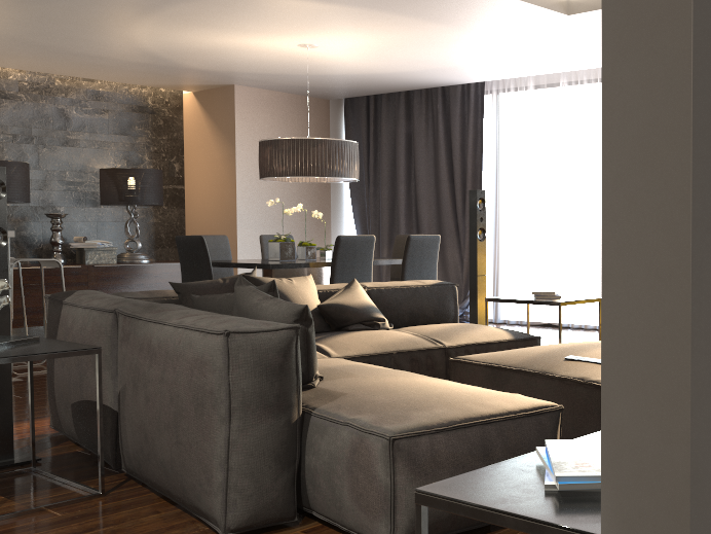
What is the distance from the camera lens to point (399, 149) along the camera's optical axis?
1007 centimetres

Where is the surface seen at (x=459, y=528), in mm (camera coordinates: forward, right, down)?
(2852, 328, 829)

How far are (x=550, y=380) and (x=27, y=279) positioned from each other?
6091mm

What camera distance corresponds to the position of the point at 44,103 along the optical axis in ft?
30.7

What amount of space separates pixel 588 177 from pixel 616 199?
26.7ft

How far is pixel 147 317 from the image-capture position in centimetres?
361

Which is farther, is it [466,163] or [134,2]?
[466,163]

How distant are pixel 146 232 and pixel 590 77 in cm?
493

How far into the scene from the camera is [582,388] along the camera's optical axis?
356cm

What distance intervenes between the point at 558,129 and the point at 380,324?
4.66 meters

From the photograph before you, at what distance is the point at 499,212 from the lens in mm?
9494

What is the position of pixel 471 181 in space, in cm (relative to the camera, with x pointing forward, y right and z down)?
(952, 122, -90)

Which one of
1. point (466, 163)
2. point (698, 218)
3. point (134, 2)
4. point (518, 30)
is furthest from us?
point (466, 163)

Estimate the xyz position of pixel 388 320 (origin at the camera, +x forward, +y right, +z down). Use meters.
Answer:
(5.47, 0.20, 0.32)

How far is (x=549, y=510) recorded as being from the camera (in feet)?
4.40

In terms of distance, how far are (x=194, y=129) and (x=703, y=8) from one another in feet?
32.6

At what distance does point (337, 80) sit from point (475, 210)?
3.62 meters

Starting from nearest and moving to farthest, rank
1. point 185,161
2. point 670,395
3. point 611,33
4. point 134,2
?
point 670,395 < point 611,33 < point 134,2 < point 185,161

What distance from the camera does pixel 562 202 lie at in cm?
897

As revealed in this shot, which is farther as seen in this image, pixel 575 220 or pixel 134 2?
pixel 575 220

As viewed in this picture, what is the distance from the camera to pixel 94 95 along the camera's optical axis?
968 centimetres

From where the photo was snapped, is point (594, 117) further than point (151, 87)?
No

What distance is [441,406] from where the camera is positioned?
9.76 ft
